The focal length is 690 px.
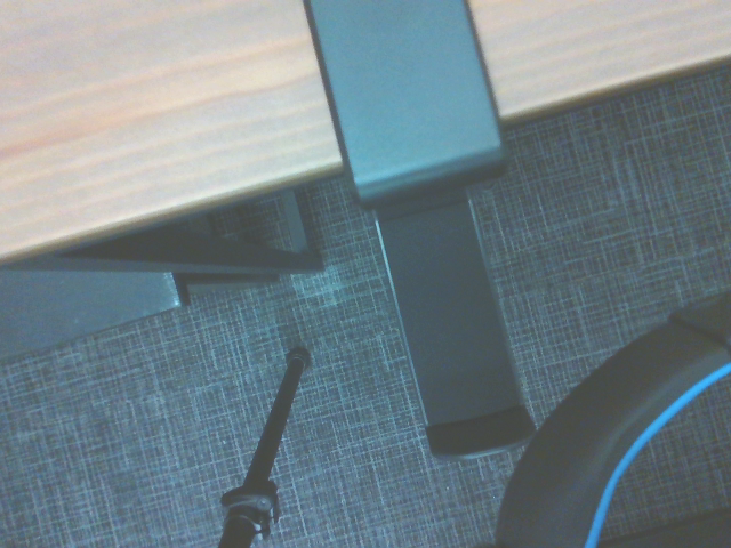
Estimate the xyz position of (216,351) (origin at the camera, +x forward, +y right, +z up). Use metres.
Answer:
(0.878, -0.188, -0.096)

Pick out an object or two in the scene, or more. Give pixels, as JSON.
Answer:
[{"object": "headband", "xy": [605, 457]}, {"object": "thin dark rod", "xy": [268, 457]}]

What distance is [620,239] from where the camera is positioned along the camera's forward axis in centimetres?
84.3

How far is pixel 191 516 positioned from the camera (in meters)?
0.884

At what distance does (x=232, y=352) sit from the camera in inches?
34.53

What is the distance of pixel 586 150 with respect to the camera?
2.771ft

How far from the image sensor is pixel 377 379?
2.835 feet

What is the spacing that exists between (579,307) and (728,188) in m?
0.226

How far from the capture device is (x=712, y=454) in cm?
84.3

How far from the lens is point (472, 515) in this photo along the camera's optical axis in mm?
860

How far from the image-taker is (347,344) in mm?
867

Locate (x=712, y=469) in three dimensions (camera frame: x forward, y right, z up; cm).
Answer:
(84.3, 41.9, -23.5)

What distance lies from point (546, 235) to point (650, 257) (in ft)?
0.412

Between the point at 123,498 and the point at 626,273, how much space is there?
68.8 cm

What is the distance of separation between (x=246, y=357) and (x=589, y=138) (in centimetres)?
50.3
